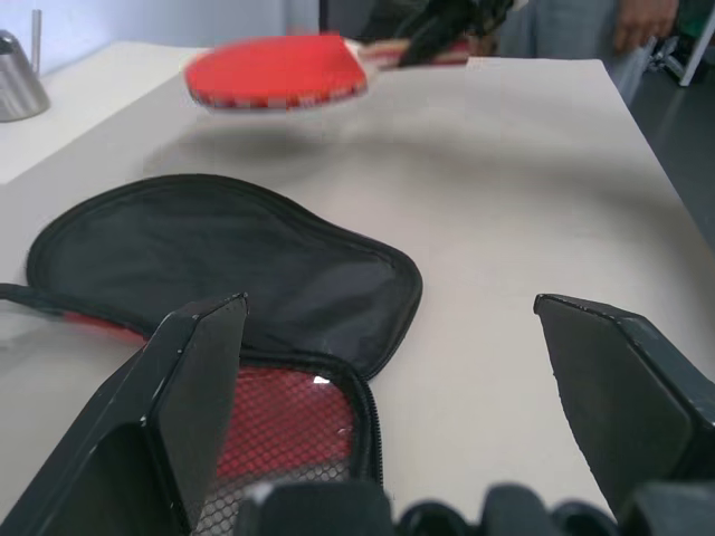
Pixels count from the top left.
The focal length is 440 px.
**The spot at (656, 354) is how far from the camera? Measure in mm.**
~68 millimetres.

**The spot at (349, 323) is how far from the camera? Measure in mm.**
~270 millimetres.

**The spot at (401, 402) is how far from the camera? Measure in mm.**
~231 millimetres.

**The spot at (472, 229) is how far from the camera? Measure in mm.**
~348 millimetres.

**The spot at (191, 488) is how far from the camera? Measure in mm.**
~68 millimetres.

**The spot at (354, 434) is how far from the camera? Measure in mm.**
~203 millimetres.

